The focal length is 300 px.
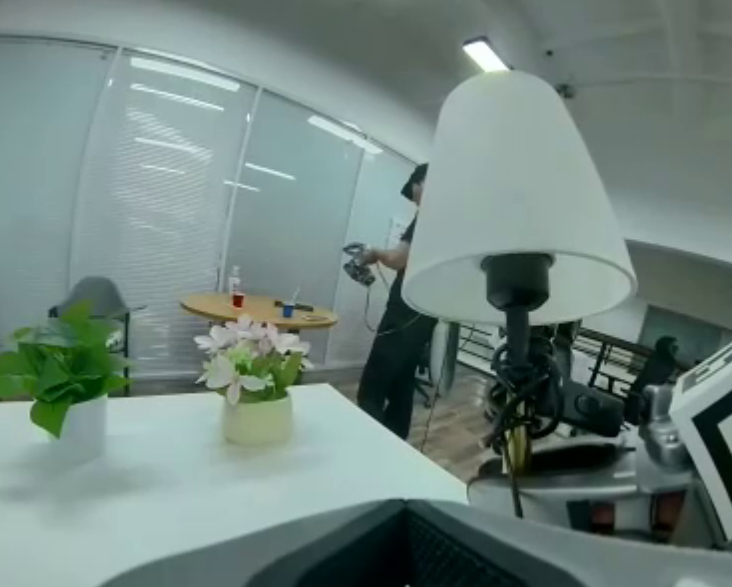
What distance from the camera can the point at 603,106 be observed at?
200.1cm

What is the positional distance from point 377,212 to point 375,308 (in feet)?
3.18

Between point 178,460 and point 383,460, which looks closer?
point 178,460

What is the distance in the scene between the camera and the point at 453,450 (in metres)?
1.81

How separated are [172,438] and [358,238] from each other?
2642 millimetres

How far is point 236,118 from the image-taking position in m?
2.14

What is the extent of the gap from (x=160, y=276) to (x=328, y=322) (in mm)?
1337

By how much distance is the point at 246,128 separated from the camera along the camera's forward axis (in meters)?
2.19

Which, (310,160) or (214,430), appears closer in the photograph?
(214,430)

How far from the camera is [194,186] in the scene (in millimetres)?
2075

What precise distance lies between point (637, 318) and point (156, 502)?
4.75 meters

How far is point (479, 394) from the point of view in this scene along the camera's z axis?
3.04 meters

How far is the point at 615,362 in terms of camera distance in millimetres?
2989

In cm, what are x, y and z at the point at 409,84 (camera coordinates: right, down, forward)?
(39.3, -213.8, 283.5)

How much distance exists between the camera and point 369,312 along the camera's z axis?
3.11 m

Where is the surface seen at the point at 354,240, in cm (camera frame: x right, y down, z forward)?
(-11.6, -50.6, 290.9)

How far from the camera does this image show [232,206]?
2.25m

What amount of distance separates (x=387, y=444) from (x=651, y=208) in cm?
360.9

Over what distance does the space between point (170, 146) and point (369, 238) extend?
1.85m

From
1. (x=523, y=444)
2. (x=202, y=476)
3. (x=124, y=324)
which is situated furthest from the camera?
(x=124, y=324)

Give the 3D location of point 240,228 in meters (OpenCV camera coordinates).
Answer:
(-0.973, -0.518, 2.315)

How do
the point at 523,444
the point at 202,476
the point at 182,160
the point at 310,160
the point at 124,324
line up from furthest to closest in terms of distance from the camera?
1. the point at 310,160
2. the point at 182,160
3. the point at 124,324
4. the point at 202,476
5. the point at 523,444

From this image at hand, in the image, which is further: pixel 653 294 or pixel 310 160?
pixel 653 294
